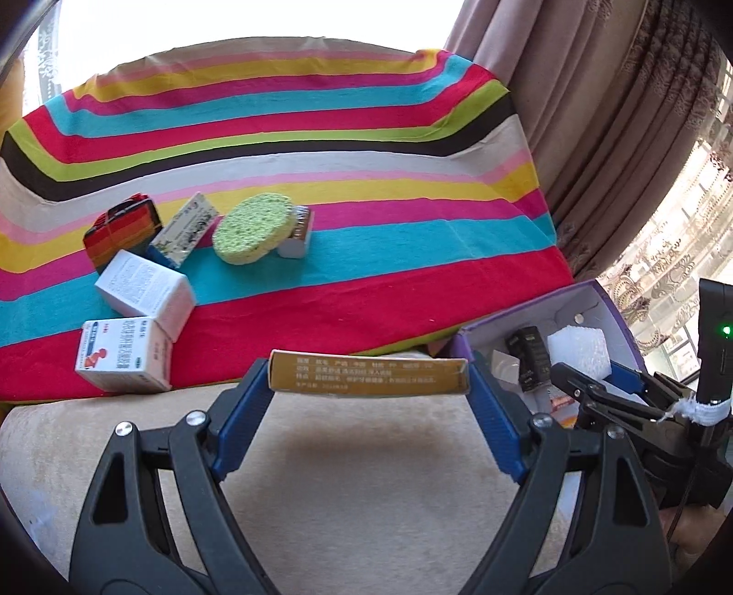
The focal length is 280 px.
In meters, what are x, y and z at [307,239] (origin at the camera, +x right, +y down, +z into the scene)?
(-0.054, -0.041, 0.237)

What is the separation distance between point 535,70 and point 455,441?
60.3 centimetres

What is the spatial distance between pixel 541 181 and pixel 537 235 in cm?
61.1

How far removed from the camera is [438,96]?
0.474 m

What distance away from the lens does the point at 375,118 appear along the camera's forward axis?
474 mm

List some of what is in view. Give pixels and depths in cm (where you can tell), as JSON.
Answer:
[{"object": "white-and-blue medicine carton", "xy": [123, 354]}, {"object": "flat yellow-brown cardboard box", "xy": [369, 376], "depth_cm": 10.2}, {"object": "white foam block", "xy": [578, 350], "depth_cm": 17.1}, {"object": "open purple-walled bin", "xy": [591, 297], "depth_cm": 35.2}, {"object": "rainbow-striped cloth", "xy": [366, 192], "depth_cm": 33.4}]

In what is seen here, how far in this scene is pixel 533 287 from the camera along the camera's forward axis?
0.300 meters

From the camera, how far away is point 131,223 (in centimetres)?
17.4

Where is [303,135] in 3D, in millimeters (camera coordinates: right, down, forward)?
(-108, -245, 404)

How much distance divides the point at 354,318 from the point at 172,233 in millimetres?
174

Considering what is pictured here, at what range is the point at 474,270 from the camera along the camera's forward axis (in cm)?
29.1

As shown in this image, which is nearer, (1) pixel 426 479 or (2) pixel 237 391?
(2) pixel 237 391

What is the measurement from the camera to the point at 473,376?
0.103 metres

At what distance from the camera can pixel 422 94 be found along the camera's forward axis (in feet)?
1.630

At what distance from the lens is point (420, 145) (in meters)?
0.463

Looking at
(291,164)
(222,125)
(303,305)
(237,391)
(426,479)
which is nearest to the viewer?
(237,391)

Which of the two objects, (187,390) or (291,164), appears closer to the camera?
(187,390)

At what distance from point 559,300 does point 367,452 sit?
0.364 metres
